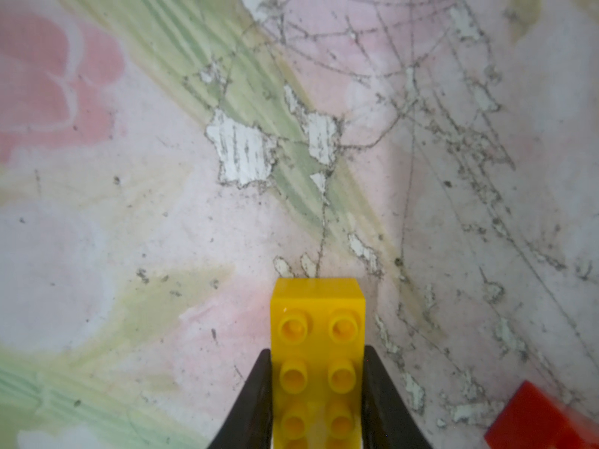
### The spot at 221,140 — depth?
0.095 m

### Could you estimate how far the yellow brick seen at 319,307 is from the camera?
0.083 m

### Tell me how far into the scene the spot at 511,351 sits, measured from the camera.
0.103 m

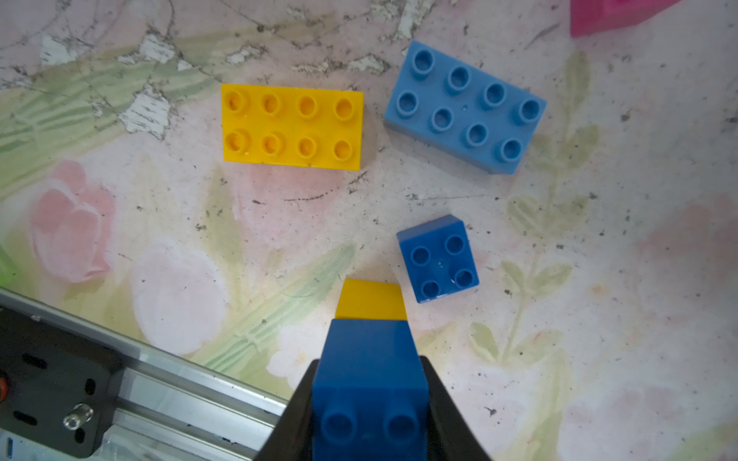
### The spot at 446,286 — depth?
0.125 m

### Could you estimate how far the dark blue square seen at 439,259 is from the camera?
0.124 m

### Tell me how far into the scene the yellow brick seen at 371,301 sits, measured from the camera.
0.122 m

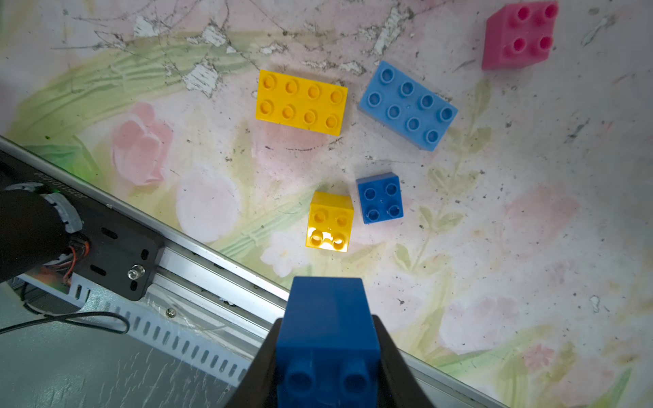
### The aluminium rail seen at 211,254 — depth?
0.217 m

### Could you estimate how far the dark blue square brick seen at 380,198 is from the camera?
0.178 m

### Tell me how far into the scene the yellow oblong brick seen at 301,102 sits, measured from the camera.
0.164 m

